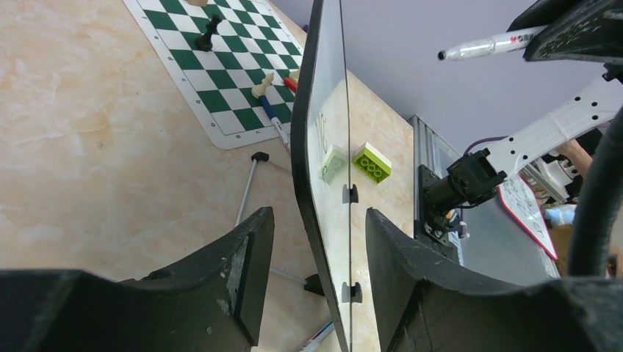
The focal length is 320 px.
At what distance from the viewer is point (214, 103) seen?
0.431 meters

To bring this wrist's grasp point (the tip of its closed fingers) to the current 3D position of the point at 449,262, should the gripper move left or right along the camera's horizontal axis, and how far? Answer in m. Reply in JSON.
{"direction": "right", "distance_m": 0.037}

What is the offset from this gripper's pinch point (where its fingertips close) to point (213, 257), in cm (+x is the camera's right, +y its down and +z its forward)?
(-2.9, 0.3, -6.1)

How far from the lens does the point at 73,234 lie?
0.254 metres

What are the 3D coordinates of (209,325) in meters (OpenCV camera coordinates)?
(-0.022, 0.031, 0.065)

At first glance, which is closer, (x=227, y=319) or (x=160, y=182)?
(x=227, y=319)

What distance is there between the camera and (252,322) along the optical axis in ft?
0.340

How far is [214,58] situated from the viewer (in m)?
0.482

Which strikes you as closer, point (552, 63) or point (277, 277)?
point (277, 277)

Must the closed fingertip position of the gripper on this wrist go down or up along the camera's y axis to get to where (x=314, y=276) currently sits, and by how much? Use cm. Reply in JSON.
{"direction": "down", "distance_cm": 10.0}

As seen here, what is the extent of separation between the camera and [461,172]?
569 mm

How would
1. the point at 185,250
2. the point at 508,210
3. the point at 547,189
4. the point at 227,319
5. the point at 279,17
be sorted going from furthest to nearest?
the point at 547,189 > the point at 508,210 > the point at 279,17 > the point at 185,250 > the point at 227,319

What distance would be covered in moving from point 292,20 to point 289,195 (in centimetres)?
54.7

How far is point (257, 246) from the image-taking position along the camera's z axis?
11.0 cm

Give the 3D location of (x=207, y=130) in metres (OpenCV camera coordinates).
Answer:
(-0.137, -0.057, 0.398)

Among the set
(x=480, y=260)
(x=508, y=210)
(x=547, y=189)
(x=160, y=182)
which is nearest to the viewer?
(x=160, y=182)

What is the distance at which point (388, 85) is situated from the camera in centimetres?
84.4

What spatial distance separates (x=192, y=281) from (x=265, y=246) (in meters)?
0.059

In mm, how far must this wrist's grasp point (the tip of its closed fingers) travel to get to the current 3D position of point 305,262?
249

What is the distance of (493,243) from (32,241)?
801 mm

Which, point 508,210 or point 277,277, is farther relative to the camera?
point 508,210

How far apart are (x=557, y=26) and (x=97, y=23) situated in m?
0.461

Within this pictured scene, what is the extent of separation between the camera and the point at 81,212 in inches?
10.44

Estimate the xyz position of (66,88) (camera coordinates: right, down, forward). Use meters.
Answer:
(-0.252, -0.088, 0.315)

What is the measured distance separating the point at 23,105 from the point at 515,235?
3.275 ft

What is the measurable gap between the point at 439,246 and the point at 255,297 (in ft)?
1.771

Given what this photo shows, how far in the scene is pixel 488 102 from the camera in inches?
32.15
